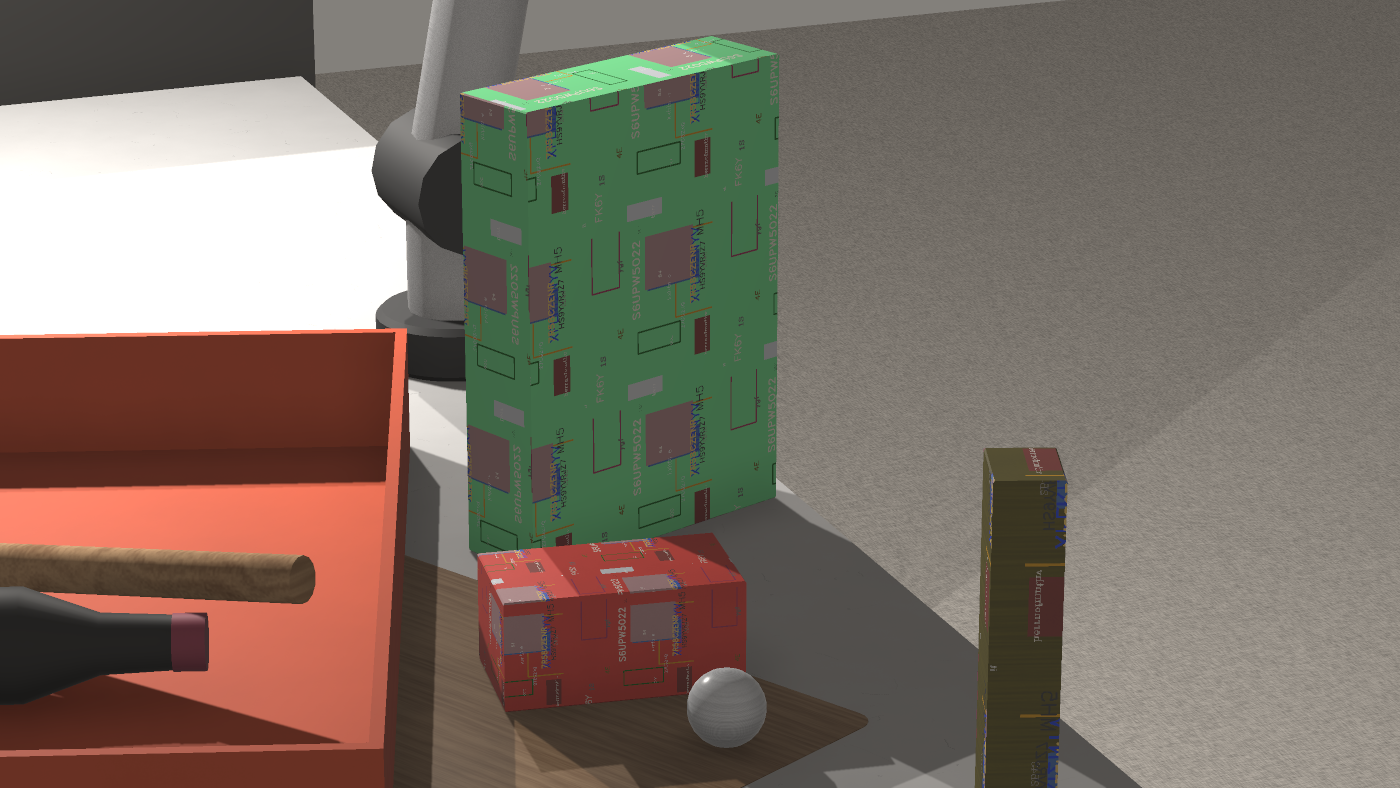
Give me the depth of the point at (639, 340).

~7.1 ft.

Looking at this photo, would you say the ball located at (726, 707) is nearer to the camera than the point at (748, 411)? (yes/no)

Yes.

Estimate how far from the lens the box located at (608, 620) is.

~6.5 ft.

